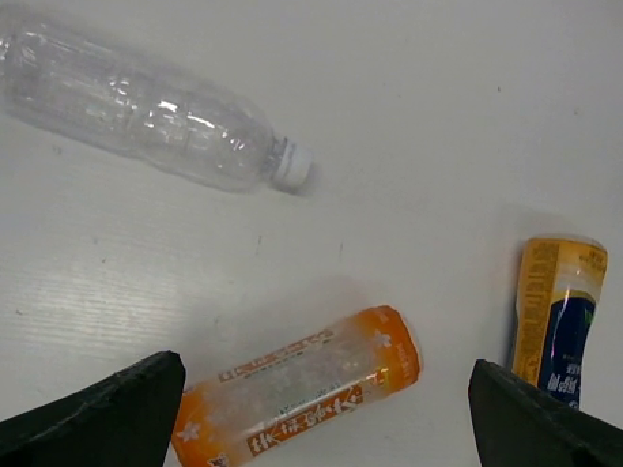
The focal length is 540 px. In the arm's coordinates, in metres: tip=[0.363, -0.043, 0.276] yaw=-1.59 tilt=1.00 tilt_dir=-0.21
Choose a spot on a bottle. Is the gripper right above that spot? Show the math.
Bottle: at (65, 79)
Going straight down, the gripper lands at: (237, 358)
Gap right in the image ≈ -0.116 m
Gap up in the image ≈ 0.175 m
Image right, in the arm's axes = (cos(yaw), sin(yaw)) = (cos(-1.59), sin(-1.59)) = (-0.019, -1.000)
Image up, in the arm's axes = (-sin(yaw), cos(yaw)) = (1.000, -0.019)
Move = gap right * image right + gap up * image up = -0.116 * (-0.019, -1.000) + 0.175 * (1.000, -0.019) = (0.177, 0.113) m
Goal = tip + move = (0.363, -0.043) + (0.177, 0.113) = (0.540, 0.070) m
Distance to move = sqrt(0.177^2 + 0.113^2) = 0.210 m
Lined up (within 0.02 m)? 0.210 >= 0.02, so no
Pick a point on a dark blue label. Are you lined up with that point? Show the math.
Dark blue label: at (570, 320)
Going straight down, the gripper lands at: (237, 358)
Gap right in the image ≈ 0.242 m
Gap up in the image ≈ 0.031 m
Image right, in the arm's axes = (cos(yaw), sin(yaw)) = (cos(-1.59), sin(-1.59)) = (-0.019, -1.000)
Image up, in the arm's axes = (-sin(yaw), cos(yaw)) = (1.000, -0.019)
Move = gap right * image right + gap up * image up = 0.242 * (-0.019, -1.000) + 0.031 * (1.000, -0.019) = (0.026, -0.243) m
Goal = tip + move = (0.363, -0.043) + (0.026, -0.243) = (0.389, -0.286) m
Distance to move = sqrt(0.026^2 + (-0.243)^2) = 0.244 m
Lined up (within 0.02 m)? 0.244 >= 0.02, so no
